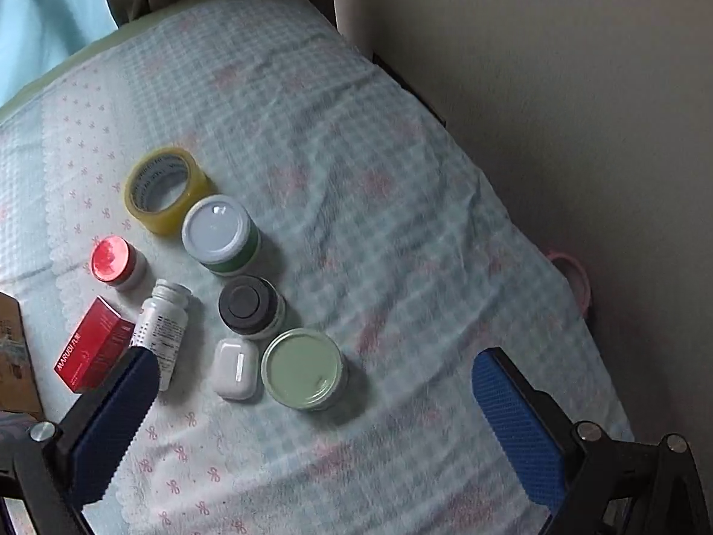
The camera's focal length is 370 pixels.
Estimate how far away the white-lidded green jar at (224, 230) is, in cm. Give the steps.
True span: about 6.7 cm
Opposite edges: (195, 259), (246, 209)
Span in pixels = sqrt((246 - 195)^2 + (259 - 209)^2) = 71 px
Distance from the camera = focal length * true span / span in pixels = 370 * 6.7 / 71 = 34.9 cm
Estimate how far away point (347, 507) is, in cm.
26.8
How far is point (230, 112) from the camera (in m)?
0.457
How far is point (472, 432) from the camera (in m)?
0.283
